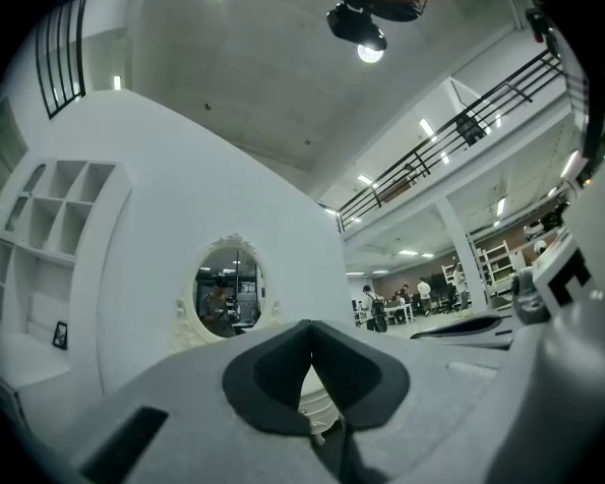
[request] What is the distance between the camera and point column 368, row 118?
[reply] Around 3501 millimetres.
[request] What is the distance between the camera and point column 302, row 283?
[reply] Around 1193 millimetres.
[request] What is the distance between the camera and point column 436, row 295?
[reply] Around 4836 millimetres.
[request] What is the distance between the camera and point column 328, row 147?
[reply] Around 4828 millimetres.
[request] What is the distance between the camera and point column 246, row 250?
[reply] Around 1052 millimetres.
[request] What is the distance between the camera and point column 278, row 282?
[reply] Around 1090 millimetres.
